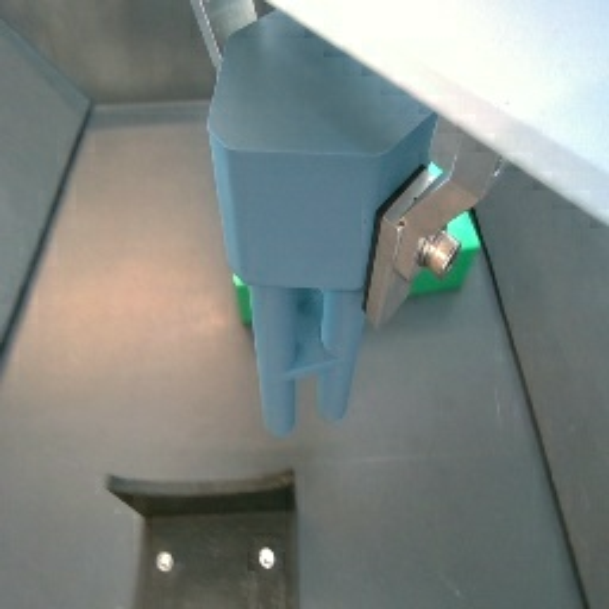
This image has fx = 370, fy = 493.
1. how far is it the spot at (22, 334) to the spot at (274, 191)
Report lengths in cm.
38 centimetres
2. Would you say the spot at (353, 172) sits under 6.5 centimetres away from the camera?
no
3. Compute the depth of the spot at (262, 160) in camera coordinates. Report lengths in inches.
4 inches
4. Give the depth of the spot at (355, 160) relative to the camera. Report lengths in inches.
4 inches
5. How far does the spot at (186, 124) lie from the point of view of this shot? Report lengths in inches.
20 inches
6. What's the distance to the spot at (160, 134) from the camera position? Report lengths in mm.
495 millimetres
